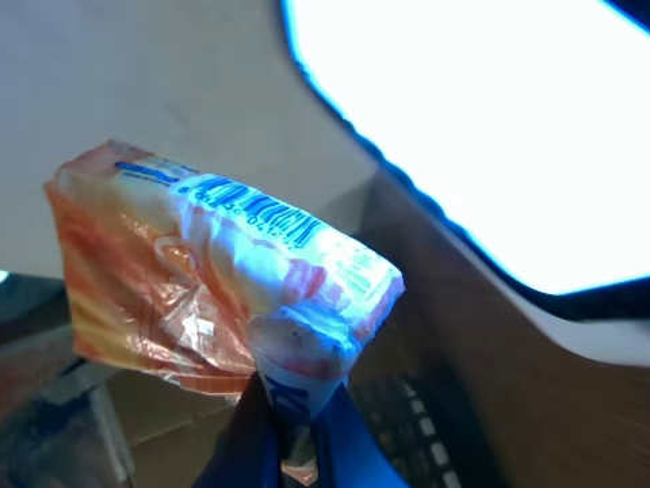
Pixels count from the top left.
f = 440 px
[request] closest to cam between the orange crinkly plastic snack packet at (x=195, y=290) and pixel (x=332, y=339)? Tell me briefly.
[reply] Pixel (x=332, y=339) is nearer the lens.
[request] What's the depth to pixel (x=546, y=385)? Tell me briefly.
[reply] Somewhere near 24.3cm.
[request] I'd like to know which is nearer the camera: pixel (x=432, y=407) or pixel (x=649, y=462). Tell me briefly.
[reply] Pixel (x=649, y=462) is the nearer one.
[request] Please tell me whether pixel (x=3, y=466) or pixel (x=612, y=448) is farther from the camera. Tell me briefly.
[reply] Pixel (x=3, y=466) is deeper.
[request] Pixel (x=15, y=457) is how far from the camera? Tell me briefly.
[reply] Somewhere near 80.6cm.
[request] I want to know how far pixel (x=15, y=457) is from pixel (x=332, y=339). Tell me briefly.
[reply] Roughly 103.8cm.
